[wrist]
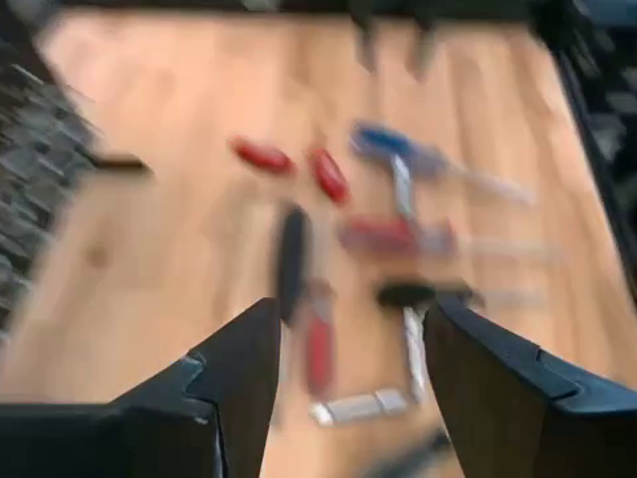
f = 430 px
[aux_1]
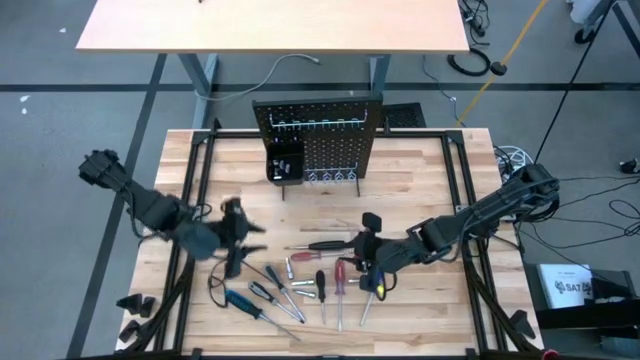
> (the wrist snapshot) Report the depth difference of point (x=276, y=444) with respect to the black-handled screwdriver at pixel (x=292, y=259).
-6 centimeters
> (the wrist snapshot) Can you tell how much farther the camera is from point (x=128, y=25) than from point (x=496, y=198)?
17 centimeters
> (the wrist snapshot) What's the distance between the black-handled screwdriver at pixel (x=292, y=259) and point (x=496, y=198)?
23 centimeters
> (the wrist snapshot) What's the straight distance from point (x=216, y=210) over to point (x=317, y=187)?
11 centimeters
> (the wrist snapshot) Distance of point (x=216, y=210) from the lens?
44 centimeters
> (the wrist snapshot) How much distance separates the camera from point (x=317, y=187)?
46 centimeters
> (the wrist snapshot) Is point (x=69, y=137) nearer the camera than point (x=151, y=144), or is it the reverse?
point (x=69, y=137)
